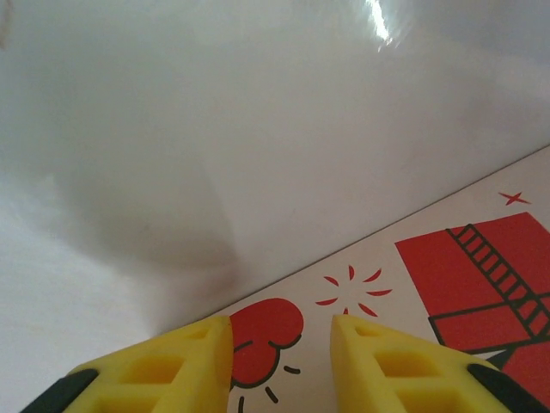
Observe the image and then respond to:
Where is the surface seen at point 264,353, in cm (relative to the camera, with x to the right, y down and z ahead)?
(-0.3, 4.3, 9.9)

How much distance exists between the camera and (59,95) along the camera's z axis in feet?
0.207

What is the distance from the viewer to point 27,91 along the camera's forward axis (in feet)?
0.199

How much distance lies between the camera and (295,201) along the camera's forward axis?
10.3 centimetres

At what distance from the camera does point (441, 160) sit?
118 mm

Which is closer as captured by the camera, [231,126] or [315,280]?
[231,126]

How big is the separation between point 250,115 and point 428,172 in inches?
2.85

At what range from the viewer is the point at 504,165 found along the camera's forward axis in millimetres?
135

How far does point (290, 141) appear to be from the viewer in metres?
0.089

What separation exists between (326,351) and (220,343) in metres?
0.032

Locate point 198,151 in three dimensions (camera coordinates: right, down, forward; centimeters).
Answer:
(-1.8, -1.3, 8.1)

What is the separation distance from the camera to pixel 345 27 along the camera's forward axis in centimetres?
7.7

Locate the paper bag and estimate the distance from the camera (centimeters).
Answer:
[447,284], 10.1 centimeters

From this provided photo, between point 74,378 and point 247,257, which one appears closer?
point 74,378

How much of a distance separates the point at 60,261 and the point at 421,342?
8.8 cm

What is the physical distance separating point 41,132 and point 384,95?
8.2cm

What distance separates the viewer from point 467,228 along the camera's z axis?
0.116m

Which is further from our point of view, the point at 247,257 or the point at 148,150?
the point at 247,257
